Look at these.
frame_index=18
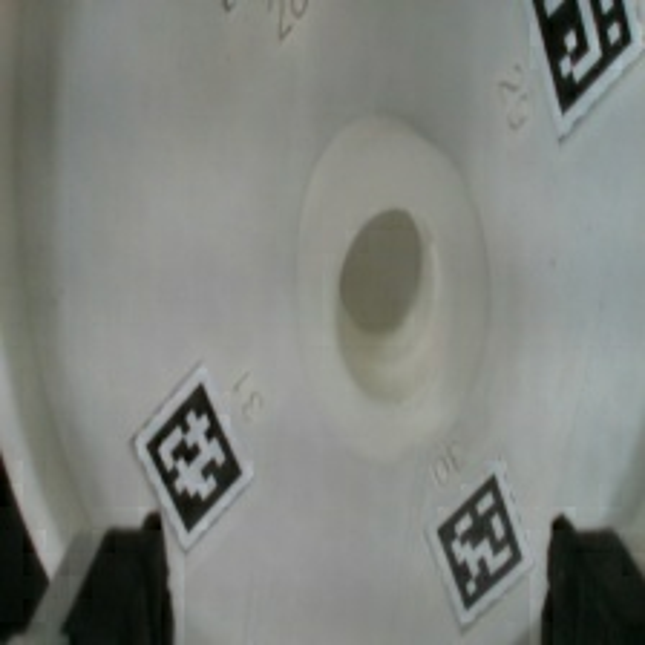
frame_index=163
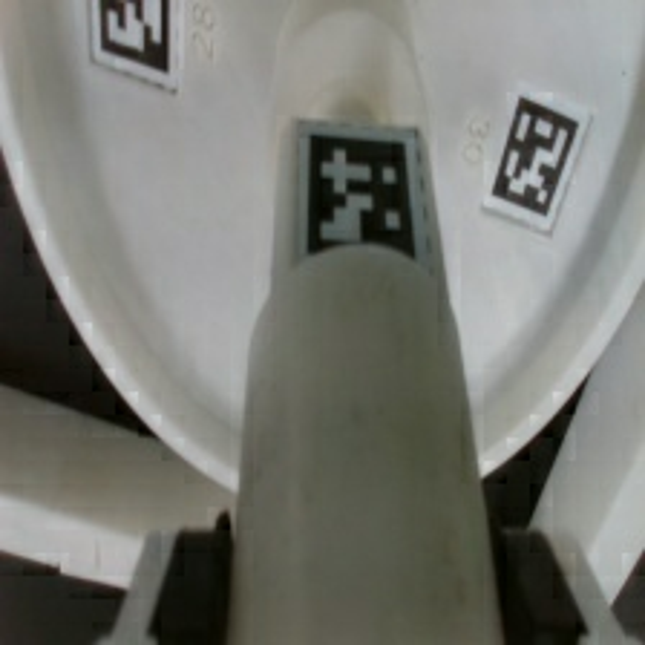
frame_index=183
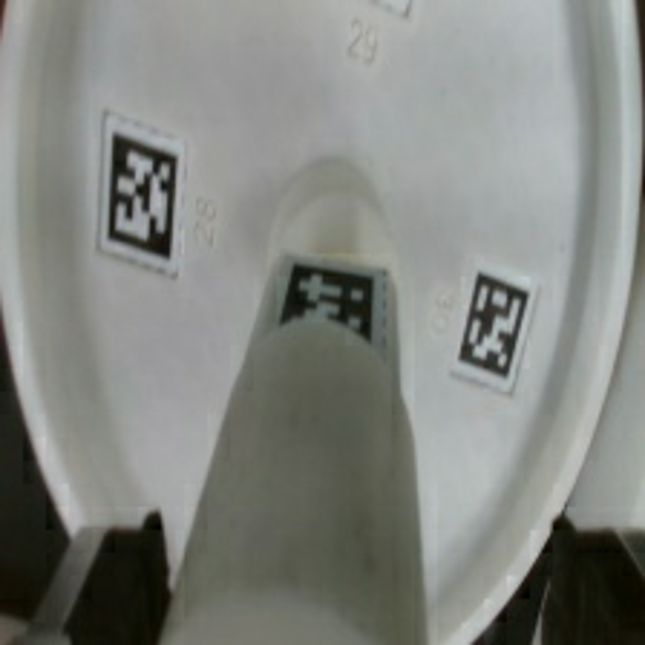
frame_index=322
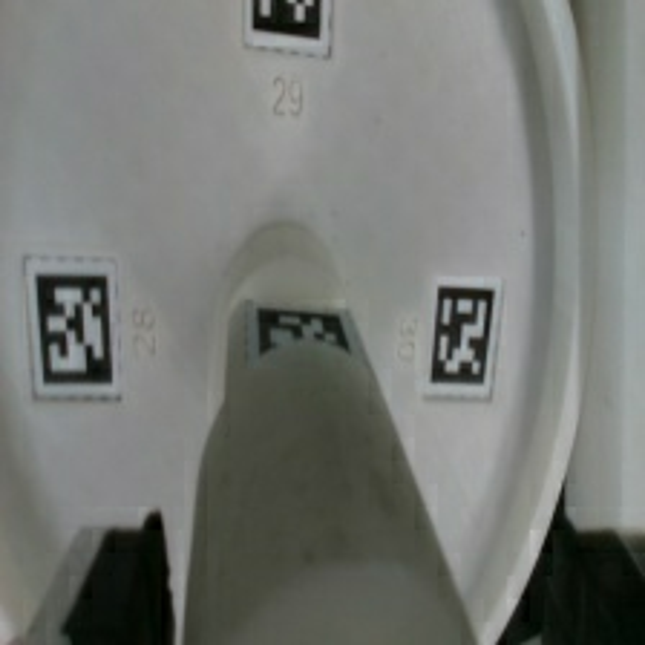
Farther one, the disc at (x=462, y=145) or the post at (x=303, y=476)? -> the disc
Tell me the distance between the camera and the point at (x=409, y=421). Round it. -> 6 inches
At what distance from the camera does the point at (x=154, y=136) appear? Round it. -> 5 inches
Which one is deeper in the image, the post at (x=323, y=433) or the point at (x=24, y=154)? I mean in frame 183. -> the point at (x=24, y=154)
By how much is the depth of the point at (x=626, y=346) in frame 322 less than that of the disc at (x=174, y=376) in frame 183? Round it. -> 1 inch
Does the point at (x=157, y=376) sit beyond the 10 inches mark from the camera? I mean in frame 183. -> no
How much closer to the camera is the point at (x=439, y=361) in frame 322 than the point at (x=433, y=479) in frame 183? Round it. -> 1 inch
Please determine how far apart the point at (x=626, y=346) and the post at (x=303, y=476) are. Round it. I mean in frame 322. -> 5 inches
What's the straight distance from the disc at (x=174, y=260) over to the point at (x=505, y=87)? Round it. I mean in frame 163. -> 5 inches
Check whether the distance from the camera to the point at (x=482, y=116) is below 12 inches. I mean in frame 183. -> yes
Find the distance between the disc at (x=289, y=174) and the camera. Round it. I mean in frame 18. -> 5 inches
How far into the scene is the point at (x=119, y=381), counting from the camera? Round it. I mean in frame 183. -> 6 inches
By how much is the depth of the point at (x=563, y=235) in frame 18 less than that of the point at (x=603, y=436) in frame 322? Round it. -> 1 inch
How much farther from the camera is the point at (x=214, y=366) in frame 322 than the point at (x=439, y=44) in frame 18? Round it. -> 1 inch
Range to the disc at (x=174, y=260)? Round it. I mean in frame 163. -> 6 inches
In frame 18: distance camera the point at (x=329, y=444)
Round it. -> 5 inches
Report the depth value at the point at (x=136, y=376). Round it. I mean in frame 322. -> 6 inches
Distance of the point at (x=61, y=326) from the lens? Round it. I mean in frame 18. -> 5 inches
